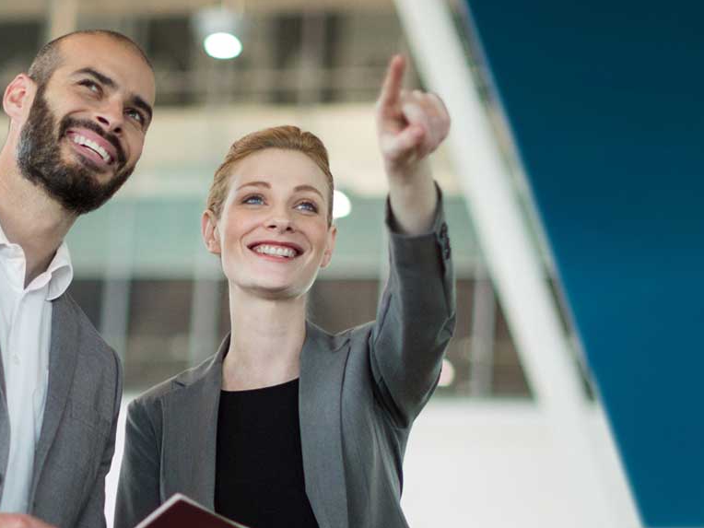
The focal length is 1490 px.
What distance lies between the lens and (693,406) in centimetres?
1148

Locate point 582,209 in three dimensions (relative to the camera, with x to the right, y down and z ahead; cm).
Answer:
(168, -39, 1091)

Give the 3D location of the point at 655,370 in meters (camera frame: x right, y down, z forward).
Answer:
(2.33, 0.82, 11.45)

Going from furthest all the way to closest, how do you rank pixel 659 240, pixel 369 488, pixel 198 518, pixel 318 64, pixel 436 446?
pixel 318 64 > pixel 436 446 > pixel 659 240 > pixel 369 488 > pixel 198 518

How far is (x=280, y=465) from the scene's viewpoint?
3.16 meters

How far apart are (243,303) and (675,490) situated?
910cm

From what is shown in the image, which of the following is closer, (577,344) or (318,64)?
(577,344)

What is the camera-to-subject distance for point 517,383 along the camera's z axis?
19298 mm

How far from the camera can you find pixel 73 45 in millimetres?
3252

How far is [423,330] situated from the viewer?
10.2ft

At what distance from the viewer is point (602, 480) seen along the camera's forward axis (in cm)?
1223

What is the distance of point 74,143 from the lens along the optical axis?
3089 mm

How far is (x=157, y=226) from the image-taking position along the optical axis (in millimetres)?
21186

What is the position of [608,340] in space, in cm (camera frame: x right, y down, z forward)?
(195, 58, 1138)

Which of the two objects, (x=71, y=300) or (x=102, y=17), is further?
(x=102, y=17)

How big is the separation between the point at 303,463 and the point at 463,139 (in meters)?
8.31

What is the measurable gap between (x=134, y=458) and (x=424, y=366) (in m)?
0.70

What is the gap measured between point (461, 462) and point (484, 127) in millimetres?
8247

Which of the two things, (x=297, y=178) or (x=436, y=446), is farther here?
(x=436, y=446)

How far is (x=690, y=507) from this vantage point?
38.6 ft

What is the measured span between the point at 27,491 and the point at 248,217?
0.76 metres

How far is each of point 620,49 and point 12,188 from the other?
7.98m

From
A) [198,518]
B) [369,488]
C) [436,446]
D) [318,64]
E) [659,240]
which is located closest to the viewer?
[198,518]
